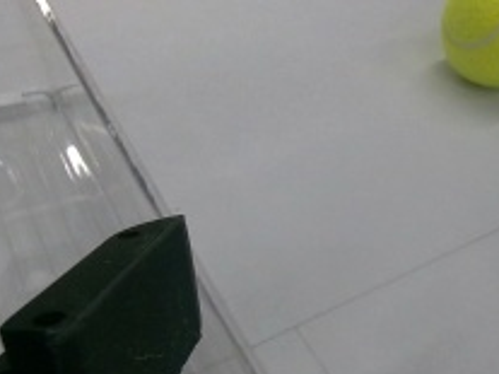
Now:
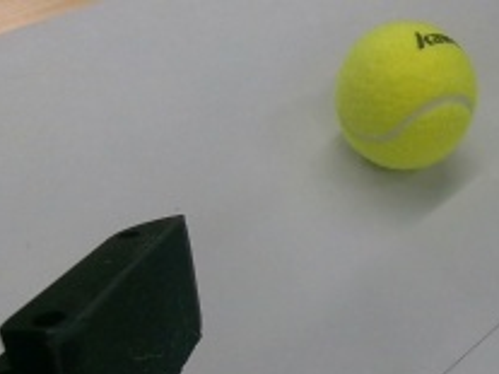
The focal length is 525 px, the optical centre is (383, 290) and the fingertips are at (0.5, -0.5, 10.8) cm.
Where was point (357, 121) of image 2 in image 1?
[460, 30]
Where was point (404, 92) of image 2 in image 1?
out of view
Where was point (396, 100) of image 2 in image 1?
[495, 8]
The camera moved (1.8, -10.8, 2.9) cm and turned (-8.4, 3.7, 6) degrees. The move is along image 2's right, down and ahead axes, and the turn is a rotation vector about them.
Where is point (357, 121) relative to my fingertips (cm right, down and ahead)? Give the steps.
Same point in image 1: (460, 30)
Lens distortion: small
With the camera's turn undone = (460, 30) rotated by (8.4, -3.7, -6) degrees = (397, -78)
Shift in y = -78 - 121 = -199 px
Pixels from centre = -78 - 290 = -368 px
Depth = (focal length * move down - pixels from centre * move ahead) / shift = (525 * (-10.8) - (-368) * 2.9) / (-199) = (-5670 - (-1067.2)) / (-199) = -4602.8 / (-199) = 23.1 cm
Right of the camera = (x - centre x) * depth / focal length = (357 - 383) * 23.1 / 525 = -1.1 cm
Down from the camera = (y - centre y) * depth / focal length = (121 - 290) * 23.1 / 525 = -7.4 cm
From the fingertips = (right, down, depth) - fingertips = (-1.1, -7.4, 23.1) - (0.5, -0.5, 10.8) = (-1.6, -6.9, 12.3) cm
Between the fingers? no
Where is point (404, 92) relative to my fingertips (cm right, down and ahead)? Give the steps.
Same point in image 1: out of view, so can't triangulate
Estimated depth ≈ 21.7 cm
Right of the camera = (x - centre x) * depth / focal length = (404 - 383) * 21.7 / 525 = 0.9 cm
Down from the camera = (y - centre y) * depth / focal length = (92 - 290) * 21.7 / 525 = -8.2 cm
From the fingertips = (right, down, depth) - fingertips = (0.9, -8.2, 21.7) - (0.5, -0.5, 10.8) = (0.4, -7.7, 10.9) cm
Between the fingers? no
